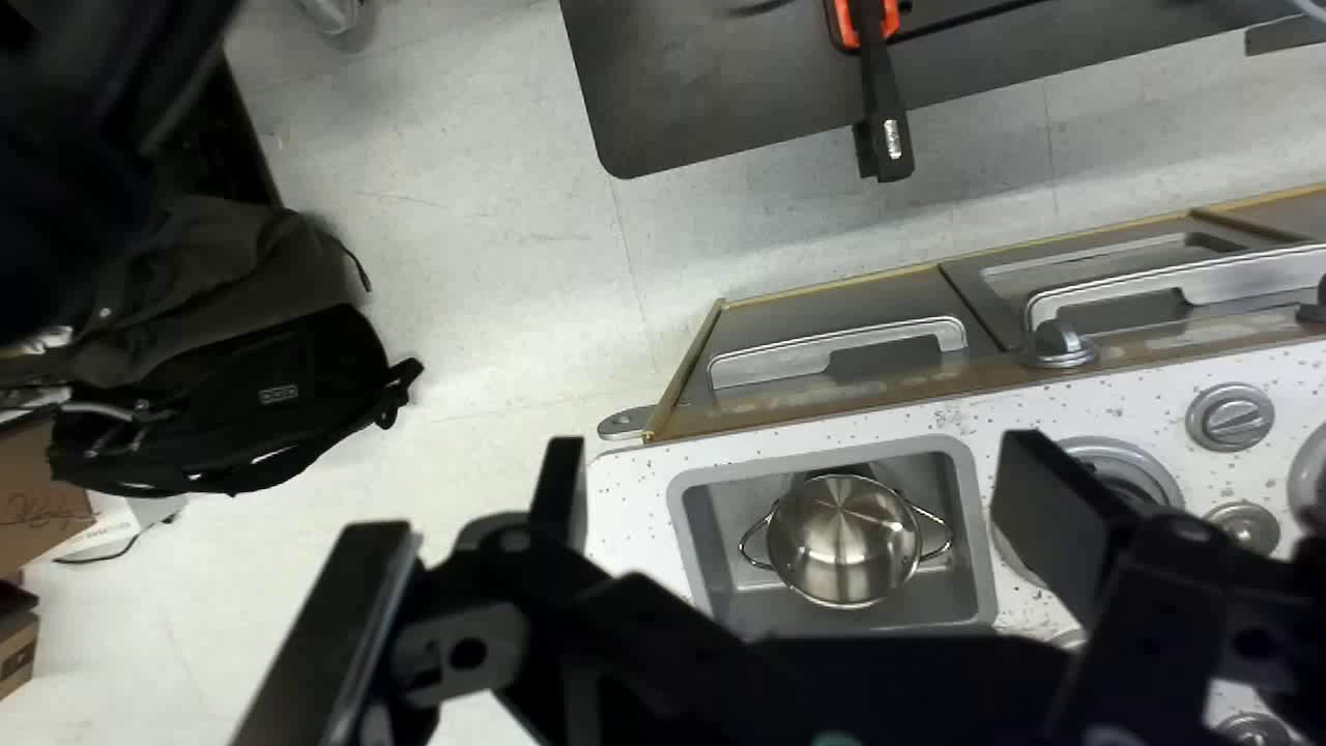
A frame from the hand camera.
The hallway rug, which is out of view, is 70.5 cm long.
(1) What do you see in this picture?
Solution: Seen from above past my dark gripper, a toy-style kitchen unit with a shiny metal pot in its grey sink stands on a pale floor, with a black bag lying to the left.
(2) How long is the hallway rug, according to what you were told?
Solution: 70.5 cm
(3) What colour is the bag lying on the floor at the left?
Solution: The bag is black.
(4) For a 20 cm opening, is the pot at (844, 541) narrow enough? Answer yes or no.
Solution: Yes
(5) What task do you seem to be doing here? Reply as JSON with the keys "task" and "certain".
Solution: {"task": "possibly reaching for the metal pot in the sink", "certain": false}
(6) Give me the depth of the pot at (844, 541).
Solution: Around 71.3 cm
